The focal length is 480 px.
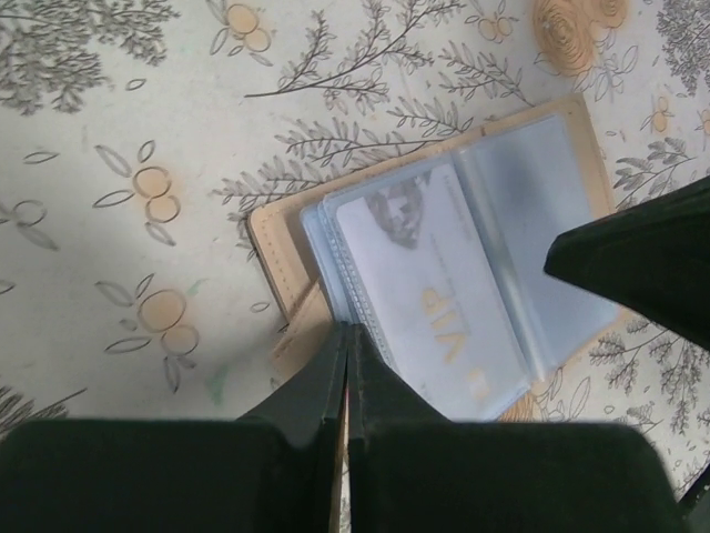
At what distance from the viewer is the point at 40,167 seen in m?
0.12

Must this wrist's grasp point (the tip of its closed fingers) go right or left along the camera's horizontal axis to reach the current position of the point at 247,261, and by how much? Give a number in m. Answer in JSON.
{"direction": "left", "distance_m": 0.031}

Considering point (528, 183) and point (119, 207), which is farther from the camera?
point (528, 183)

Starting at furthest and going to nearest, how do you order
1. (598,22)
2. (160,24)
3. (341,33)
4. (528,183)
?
(598,22), (528,183), (341,33), (160,24)

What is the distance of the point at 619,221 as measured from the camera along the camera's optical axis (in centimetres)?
14.7

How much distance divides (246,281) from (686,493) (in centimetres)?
24.9

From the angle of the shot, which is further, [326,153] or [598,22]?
[598,22]

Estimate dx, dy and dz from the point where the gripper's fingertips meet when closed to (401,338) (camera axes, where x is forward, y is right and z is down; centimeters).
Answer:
(0.9, 1.7, 0.3)

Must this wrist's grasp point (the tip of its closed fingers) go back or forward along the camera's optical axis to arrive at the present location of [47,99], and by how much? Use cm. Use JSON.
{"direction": "back", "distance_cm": 2.2}

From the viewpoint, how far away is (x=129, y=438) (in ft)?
0.11

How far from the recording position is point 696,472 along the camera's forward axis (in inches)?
9.62

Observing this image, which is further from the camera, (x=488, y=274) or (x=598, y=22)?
(x=598, y=22)

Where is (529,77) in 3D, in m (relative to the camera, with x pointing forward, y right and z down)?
(0.210, 0.077, -0.084)

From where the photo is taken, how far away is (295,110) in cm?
15.9

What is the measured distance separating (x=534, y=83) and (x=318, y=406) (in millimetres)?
187

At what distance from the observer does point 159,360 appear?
13.5 centimetres

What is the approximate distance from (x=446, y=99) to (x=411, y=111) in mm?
18

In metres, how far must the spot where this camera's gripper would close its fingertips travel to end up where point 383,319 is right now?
0.01

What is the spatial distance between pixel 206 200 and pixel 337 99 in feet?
0.19

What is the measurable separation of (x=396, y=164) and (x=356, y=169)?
1.7cm

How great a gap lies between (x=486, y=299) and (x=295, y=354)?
0.07m

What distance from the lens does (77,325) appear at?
126mm

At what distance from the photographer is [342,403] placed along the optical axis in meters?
0.09

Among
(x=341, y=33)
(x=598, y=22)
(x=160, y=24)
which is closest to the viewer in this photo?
(x=160, y=24)

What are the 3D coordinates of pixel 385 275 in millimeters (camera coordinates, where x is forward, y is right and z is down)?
(156, 10, 3)

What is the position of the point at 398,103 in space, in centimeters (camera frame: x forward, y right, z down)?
(17.8, 1.6, -6.0)

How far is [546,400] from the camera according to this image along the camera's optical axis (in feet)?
0.66
